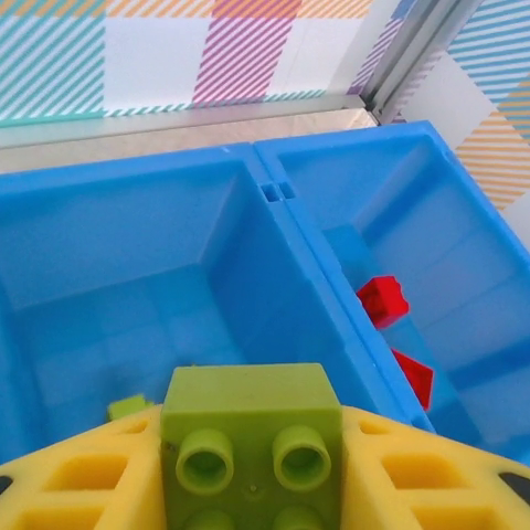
Is the gap between the fingertips and the lime green brick smaller than 2 inches?
yes
